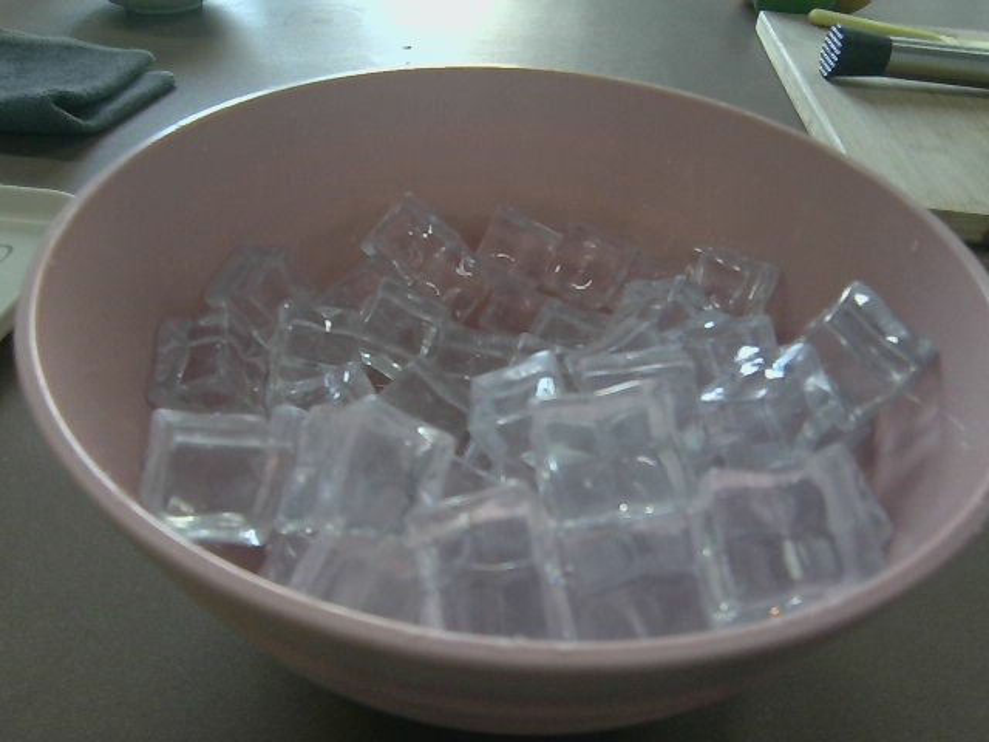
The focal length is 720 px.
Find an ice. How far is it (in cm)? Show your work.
Pixel: (218, 470)
Edge pixels: (148, 458), (285, 481)
Size in pixels = √((285 - 148)² + (481 - 458)²) = 139 px
True size ≈ 2.5 cm
Depth = focal length · true size / size in pixels = 720 · 2.5 / 139 = 12.9 cm
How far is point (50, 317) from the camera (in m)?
0.135
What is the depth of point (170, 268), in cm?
18.2
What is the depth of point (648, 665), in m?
0.089
